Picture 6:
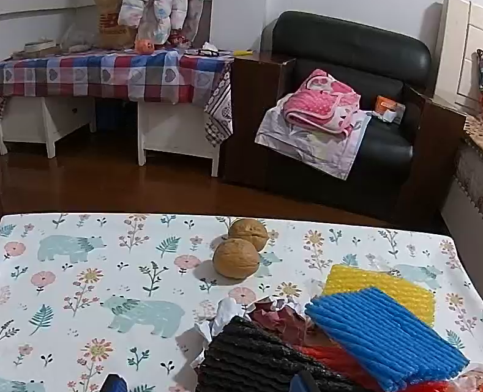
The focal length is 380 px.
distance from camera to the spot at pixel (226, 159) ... 1576 millimetres.
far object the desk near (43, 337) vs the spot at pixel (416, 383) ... The desk near (43, 337).
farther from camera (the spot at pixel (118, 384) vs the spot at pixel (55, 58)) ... The spot at pixel (55, 58).
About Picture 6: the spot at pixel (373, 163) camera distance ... 1386 millimetres.
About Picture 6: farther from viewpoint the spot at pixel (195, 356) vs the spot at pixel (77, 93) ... The spot at pixel (77, 93).
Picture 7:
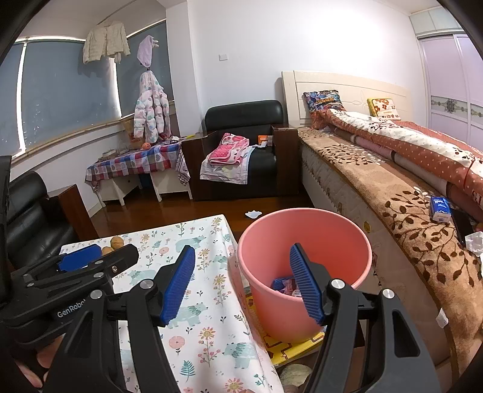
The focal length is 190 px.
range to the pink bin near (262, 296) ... 227 millimetres.
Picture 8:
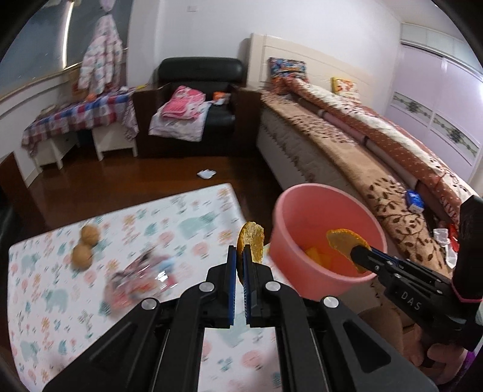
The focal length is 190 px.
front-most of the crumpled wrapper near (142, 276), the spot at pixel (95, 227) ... The crumpled wrapper near (142, 276).
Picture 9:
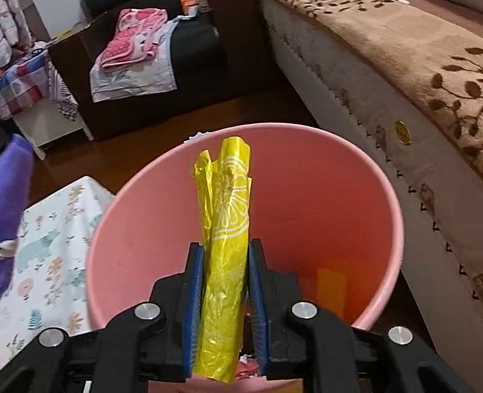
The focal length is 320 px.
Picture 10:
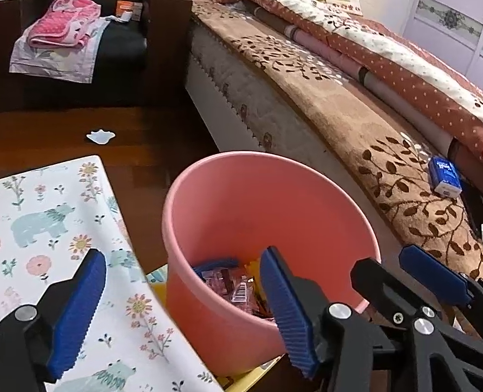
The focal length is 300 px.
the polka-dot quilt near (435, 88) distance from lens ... 546 millimetres.
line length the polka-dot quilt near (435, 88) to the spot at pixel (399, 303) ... 629 millimetres.
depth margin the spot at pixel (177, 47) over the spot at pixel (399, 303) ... 1073 millimetres.
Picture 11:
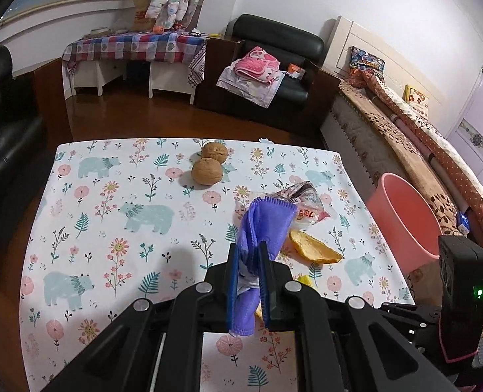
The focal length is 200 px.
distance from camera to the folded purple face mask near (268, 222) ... 140 millimetres.
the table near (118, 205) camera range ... 209 millimetres.
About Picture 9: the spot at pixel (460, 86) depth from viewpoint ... 280 millimetres.
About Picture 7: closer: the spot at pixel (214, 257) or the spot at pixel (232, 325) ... The spot at pixel (232, 325).
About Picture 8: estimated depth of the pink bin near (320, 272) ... 211 millimetres.
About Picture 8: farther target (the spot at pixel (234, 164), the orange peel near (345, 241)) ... The spot at pixel (234, 164).
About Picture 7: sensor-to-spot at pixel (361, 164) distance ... 626 millimetres.
